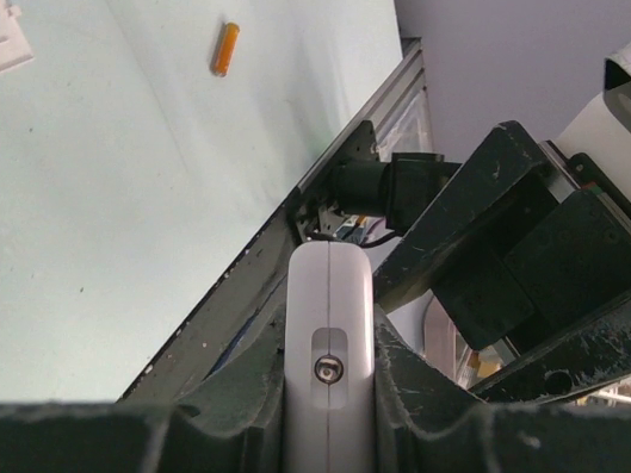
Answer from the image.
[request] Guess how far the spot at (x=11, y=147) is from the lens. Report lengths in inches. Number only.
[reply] 11.3
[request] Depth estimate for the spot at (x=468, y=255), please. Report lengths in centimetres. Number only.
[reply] 22.1
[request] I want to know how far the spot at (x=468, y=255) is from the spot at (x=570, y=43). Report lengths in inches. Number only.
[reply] 23.0
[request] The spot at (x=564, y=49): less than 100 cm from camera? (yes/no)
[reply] yes
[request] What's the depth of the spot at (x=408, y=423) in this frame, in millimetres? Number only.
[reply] 65
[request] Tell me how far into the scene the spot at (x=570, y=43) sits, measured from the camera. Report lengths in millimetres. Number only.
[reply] 664
